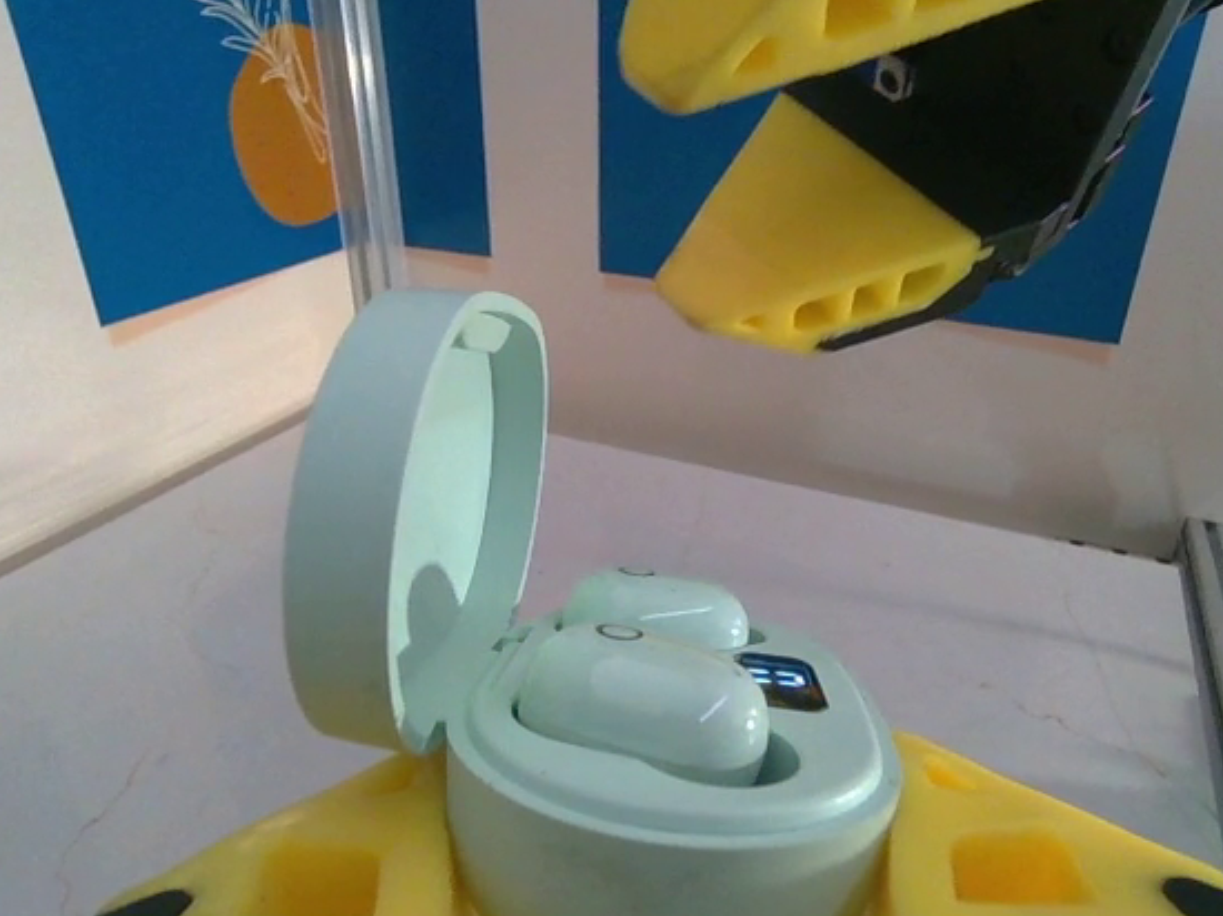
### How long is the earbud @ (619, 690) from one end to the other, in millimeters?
Estimated 20 millimeters.

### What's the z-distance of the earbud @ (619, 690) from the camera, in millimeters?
The camera is 70 millimeters from the earbud @ (619, 690).

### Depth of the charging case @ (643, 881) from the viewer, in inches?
2.4 inches from the camera.

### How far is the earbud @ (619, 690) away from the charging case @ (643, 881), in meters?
The distance is about 0.015 meters.

